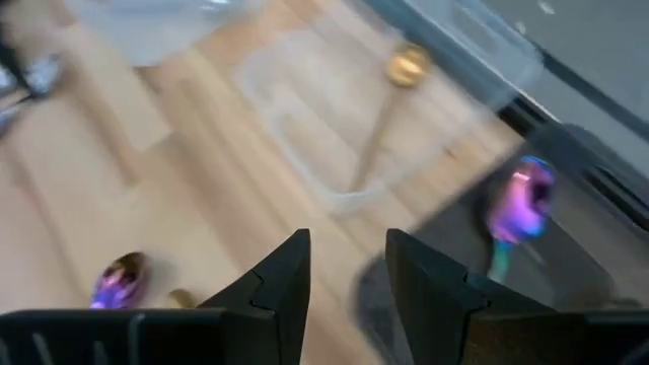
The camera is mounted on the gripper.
Question: What distance along the pointing axis separates the jaws from the purple spoon at (x=519, y=207)? [cm]
Answer: approx. 12.4 cm

Question: Q: lateral offset of the purple spoon at (x=519, y=207) from the end effector's fingertips. [cm]
Answer: right by 13.4 cm

